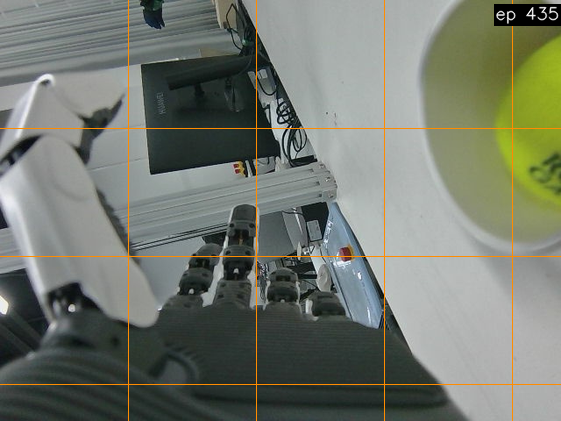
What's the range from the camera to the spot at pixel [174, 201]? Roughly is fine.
24 in

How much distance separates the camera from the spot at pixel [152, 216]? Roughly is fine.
23 in

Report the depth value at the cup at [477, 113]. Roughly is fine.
7 in

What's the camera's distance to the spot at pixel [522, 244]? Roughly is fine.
6 in

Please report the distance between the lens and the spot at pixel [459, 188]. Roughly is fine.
7 in

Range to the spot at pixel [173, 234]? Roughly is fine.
23 in

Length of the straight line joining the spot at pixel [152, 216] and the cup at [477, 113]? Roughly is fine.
19 in

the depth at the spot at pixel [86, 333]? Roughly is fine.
3 in

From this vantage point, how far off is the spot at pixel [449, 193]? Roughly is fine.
8 in

